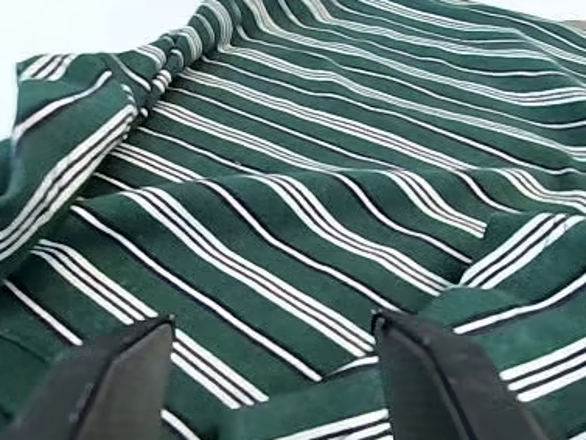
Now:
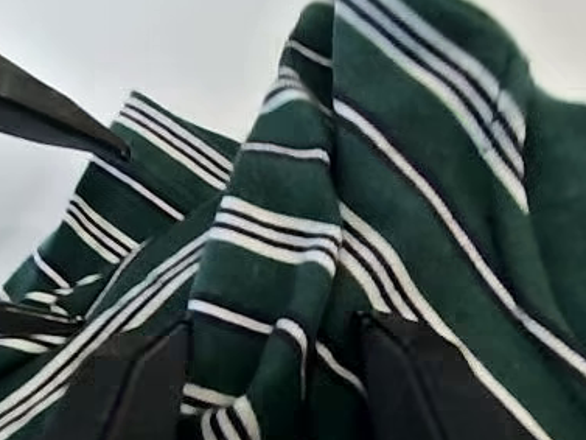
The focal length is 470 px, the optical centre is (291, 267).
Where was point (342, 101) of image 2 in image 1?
moved
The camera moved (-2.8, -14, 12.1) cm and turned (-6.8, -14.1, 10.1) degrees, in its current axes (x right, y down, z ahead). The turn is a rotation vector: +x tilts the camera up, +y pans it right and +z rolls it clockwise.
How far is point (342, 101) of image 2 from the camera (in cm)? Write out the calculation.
Match in image 1: it moved, so can't triangulate
Depth by eye ≈ 12.3 cm
